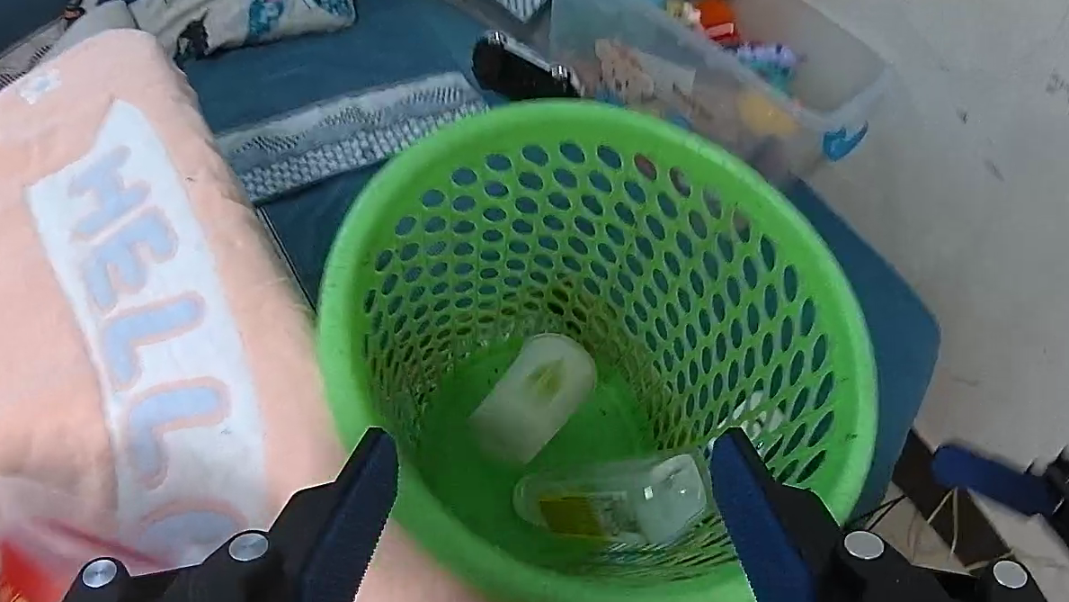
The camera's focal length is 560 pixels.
Q1. Is the paper cup too wide for gripper fingers that max out at 0.03m?
[1] Yes
[2] No
A1. [1]

Q2. Is the paper cup located up or down from the green basket located at 391,222, as seen in the picture?
[1] down
[2] up
A2. [1]

Q3. Would a robot that picked up the paper cup and carried it to the green basket located at 391,222 need to move it farther from the camera or closer to the camera?
[1] closer
[2] farther
A3. [1]

